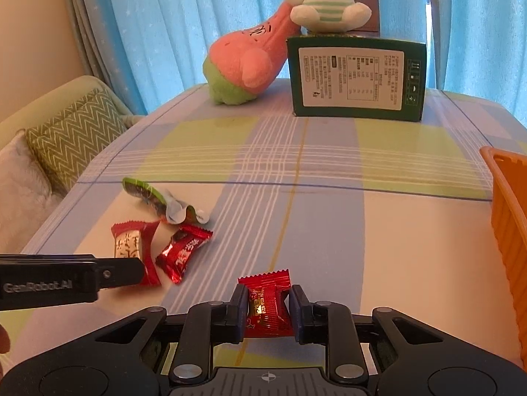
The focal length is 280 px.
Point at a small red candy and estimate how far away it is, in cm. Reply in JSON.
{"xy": [190, 237], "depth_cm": 23.3}
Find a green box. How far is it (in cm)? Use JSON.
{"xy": [335, 71], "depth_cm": 34.7}
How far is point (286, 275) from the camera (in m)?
0.157
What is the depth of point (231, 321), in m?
0.091
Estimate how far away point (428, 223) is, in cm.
22.6
